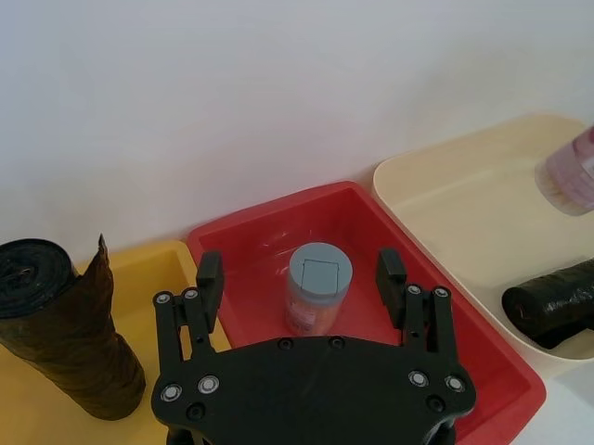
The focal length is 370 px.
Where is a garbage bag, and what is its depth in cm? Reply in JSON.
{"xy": [551, 304], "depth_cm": 33.4}
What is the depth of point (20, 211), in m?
0.24
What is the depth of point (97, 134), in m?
0.23
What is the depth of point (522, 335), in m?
0.35
